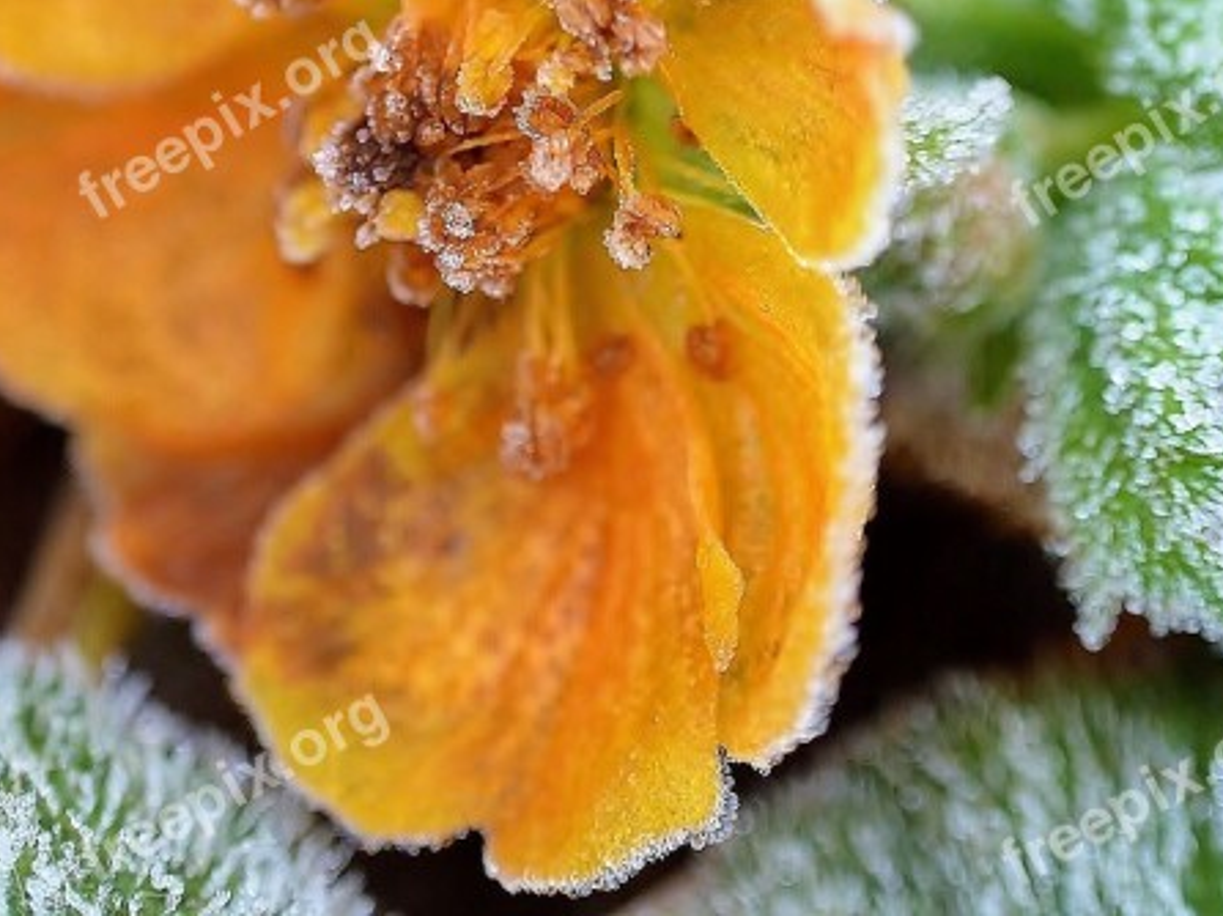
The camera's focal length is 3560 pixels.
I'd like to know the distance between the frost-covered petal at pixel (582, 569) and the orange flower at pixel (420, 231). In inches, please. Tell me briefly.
Just about 0.4 inches.

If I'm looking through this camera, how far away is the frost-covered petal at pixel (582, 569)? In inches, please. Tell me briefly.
It's about 3.5 inches away.

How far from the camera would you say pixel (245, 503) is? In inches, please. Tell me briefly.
About 3.8 inches from the camera.

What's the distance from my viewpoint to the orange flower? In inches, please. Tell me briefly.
It's about 3.4 inches away.

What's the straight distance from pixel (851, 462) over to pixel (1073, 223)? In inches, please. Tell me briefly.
Roughly 0.6 inches in a straight line.

